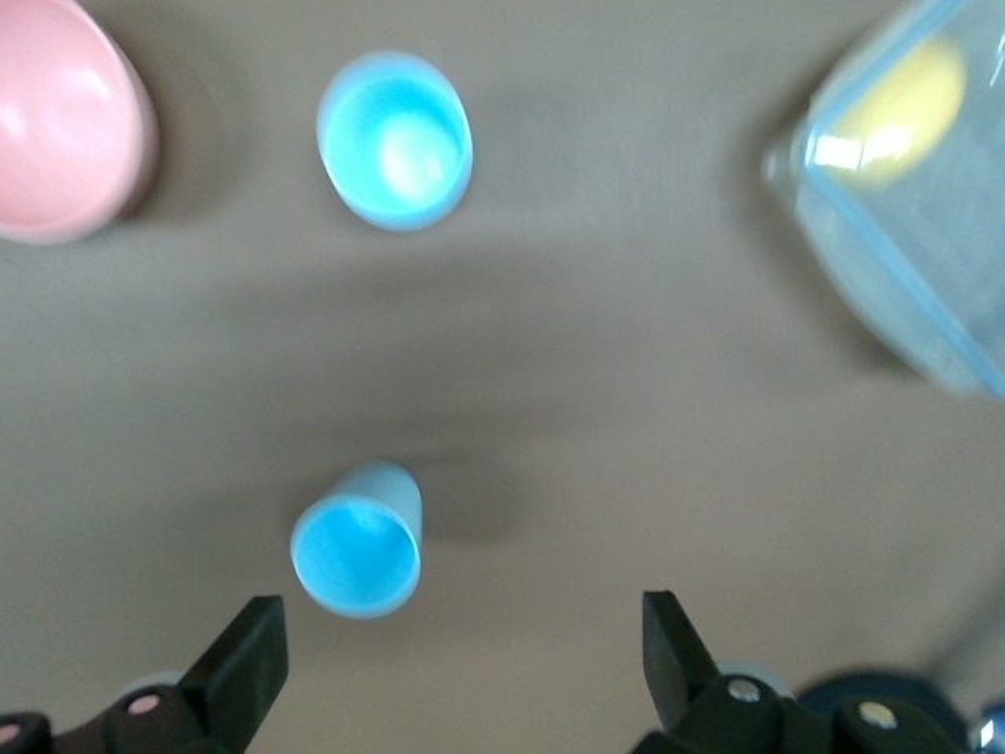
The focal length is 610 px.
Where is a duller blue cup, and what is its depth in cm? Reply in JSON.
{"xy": [357, 541], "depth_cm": 43.2}
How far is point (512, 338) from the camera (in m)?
0.410
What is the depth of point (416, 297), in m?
0.404
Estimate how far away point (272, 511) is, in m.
0.448
